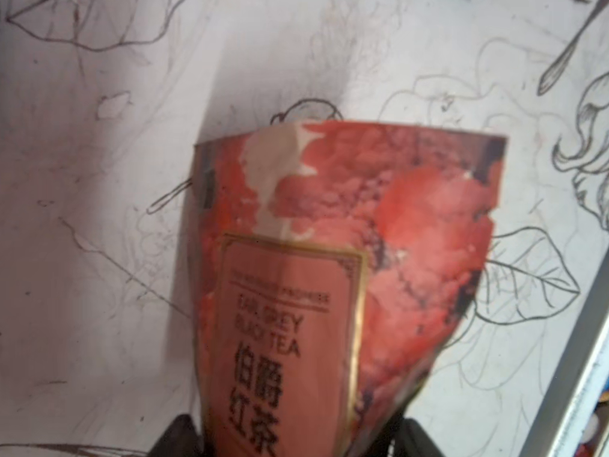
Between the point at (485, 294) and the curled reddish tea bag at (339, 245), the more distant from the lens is the point at (485, 294).
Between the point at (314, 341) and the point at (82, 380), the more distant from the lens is the point at (82, 380).
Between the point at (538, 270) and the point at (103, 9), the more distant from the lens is the point at (538, 270).
